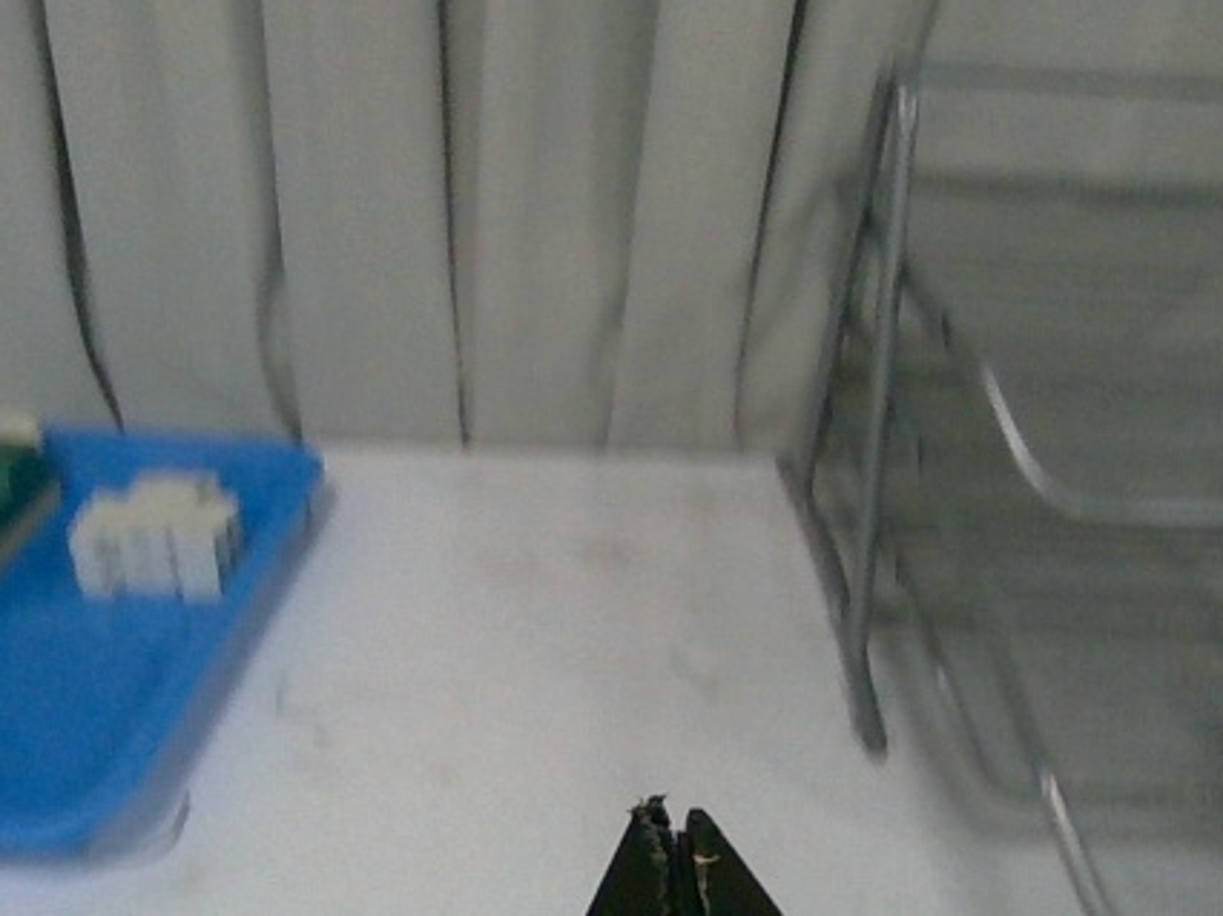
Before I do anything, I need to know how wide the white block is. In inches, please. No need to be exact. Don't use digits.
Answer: Three inches.
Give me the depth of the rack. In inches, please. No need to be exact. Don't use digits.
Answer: Twenty inches.
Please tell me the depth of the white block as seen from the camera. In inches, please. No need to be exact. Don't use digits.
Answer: Twenty-two inches.
